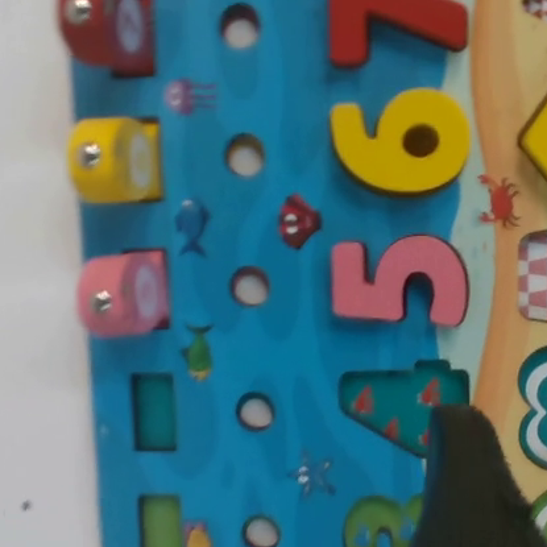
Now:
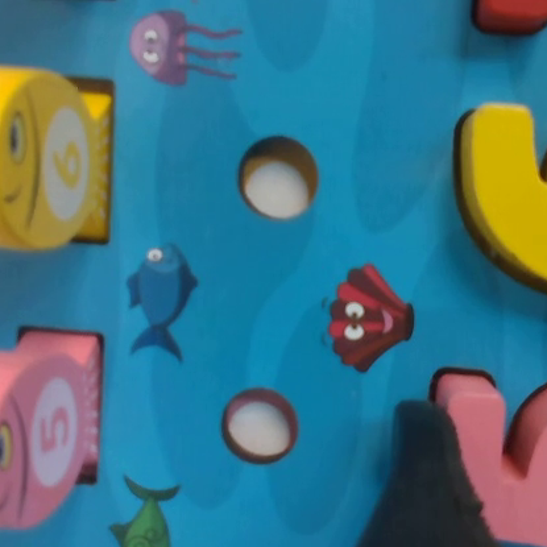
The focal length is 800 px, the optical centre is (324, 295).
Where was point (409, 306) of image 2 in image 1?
[317, 212]
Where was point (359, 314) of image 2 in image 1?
[293, 219]
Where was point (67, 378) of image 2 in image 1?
[149, 268]
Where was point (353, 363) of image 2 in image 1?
[293, 245]
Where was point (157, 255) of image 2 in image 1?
[188, 202]
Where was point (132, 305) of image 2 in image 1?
[177, 231]
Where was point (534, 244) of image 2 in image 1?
[368, 170]
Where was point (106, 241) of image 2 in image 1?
[161, 199]
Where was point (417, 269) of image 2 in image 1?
[319, 193]
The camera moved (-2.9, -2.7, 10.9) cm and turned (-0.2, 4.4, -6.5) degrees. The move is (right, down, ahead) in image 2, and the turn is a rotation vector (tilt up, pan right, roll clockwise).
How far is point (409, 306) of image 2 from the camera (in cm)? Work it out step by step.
In image 1: (317, 212)
Lens distortion: small
Without the rotation = (317, 212) rotated by (0.2, -4.4, 6.5) degrees = (265, 205)
Shift in x = 265 - 409 = -144 px
Pixels from centre = 265 - 324 = -59 px
Depth = (focal length × move right - pixels from centre × move ahead) / shift = (800 × (-2.9) - (-59) × 10.9) / (-144) = (-2320 - (-643.1)) / (-144) = -1676.9 / (-144) = 11.6 cm
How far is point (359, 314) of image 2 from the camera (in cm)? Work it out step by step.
In image 1: (293, 219)
Lens distortion: small
Without the rotation = (293, 219) rotated by (0.2, -4.4, 6.5) degrees = (240, 209)
Shift in x = 240 - 359 = -119 px
Pixels from centre = 240 - 324 = -84 px
Depth = (focal length × move right - pixels from centre × move ahead) / shift = (800 × (-2.9) - (-84) × 10.9) / (-119) = (-2320 - (-915.6)) / (-119) = -1404.4 / (-119) = 11.8 cm
